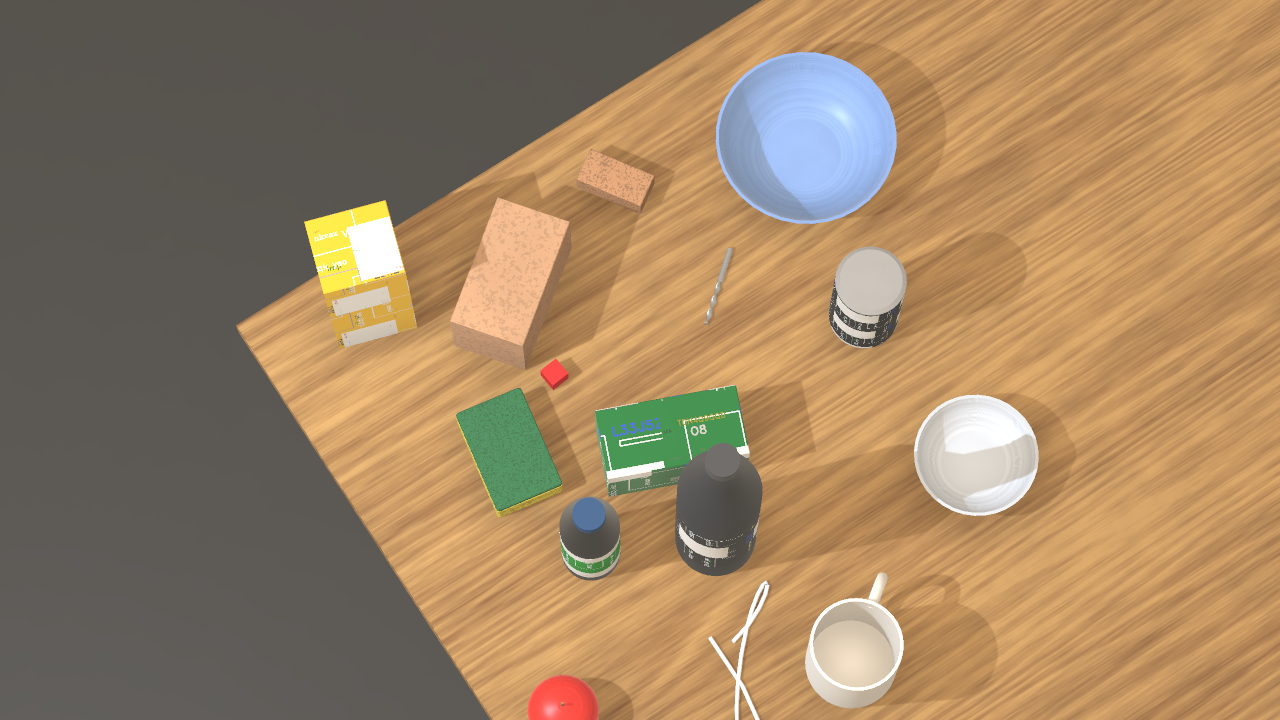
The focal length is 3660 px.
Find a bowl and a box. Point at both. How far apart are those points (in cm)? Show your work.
Bowl: at (976, 455), depth ≈ 343.9 cm
Box: at (511, 283), depth ≈ 339.7 cm
Difference across the image ≈ 46.4 cm
Depth difference = 343.9 - 339.7 = 4.2 cm
Total distance = sqrt(difference across the image^2 + depth difference^2) = sqrt(46.4^2 + 4.2^2) = 46.6 cm
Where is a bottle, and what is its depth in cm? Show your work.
Location: (590, 538)
Edges: (560, 538), (619, 538)
Span in the image = 619 - 560 = 59 px
Actual span ≈ 5.3 cm
Distance = focal length * actual span / span in the image = 3660 * 5.3 / 59 = 328.8 cm
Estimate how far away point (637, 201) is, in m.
3.482
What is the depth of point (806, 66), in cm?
350.6
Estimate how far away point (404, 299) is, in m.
3.376
